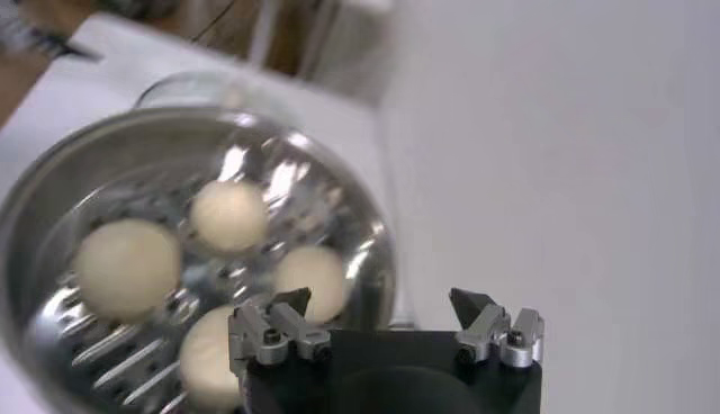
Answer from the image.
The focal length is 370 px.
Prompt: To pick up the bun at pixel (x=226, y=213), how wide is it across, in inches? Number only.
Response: 2.8

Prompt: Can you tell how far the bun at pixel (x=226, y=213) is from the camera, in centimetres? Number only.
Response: 34.7

